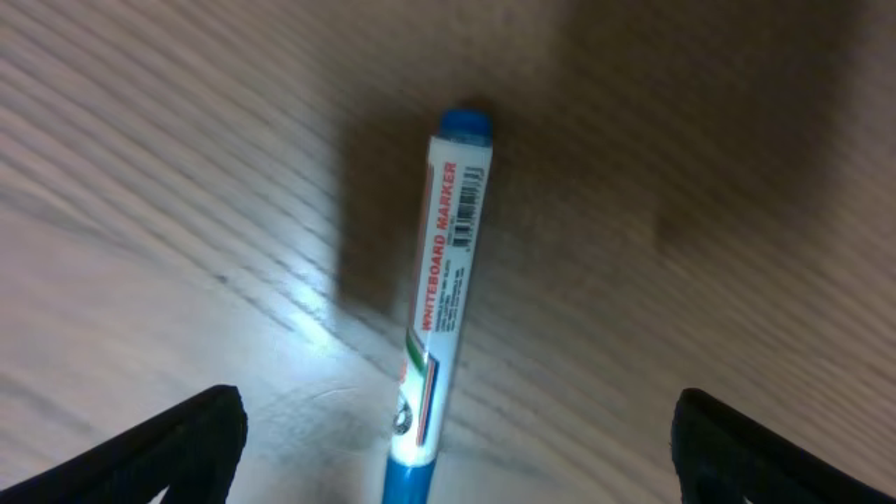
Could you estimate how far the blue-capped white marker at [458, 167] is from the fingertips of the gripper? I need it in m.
0.057 metres
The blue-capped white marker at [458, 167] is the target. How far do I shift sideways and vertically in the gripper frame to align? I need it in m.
0.003 metres right; 0.042 metres up
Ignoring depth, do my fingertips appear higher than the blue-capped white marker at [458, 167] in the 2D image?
no
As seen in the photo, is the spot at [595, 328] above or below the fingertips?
above
